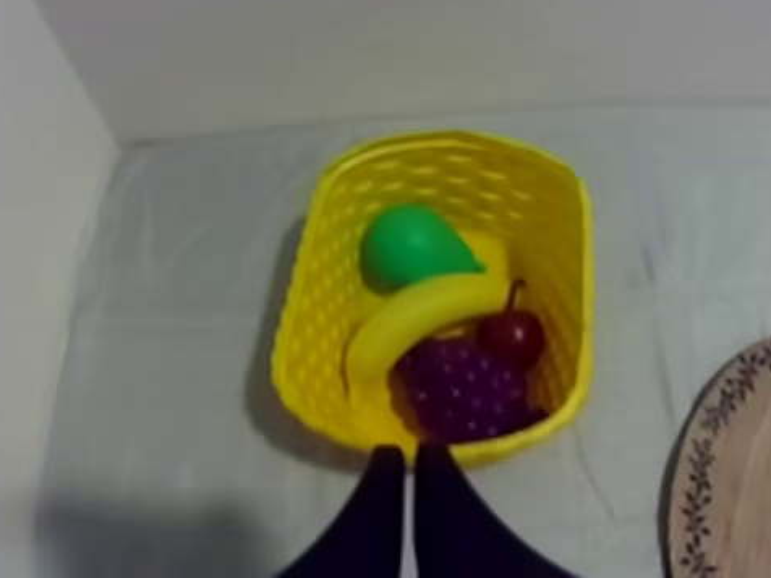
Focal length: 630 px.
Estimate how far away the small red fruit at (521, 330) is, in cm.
44.7
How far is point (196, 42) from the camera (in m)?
0.517
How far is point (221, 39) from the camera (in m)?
0.517
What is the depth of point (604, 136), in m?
0.567
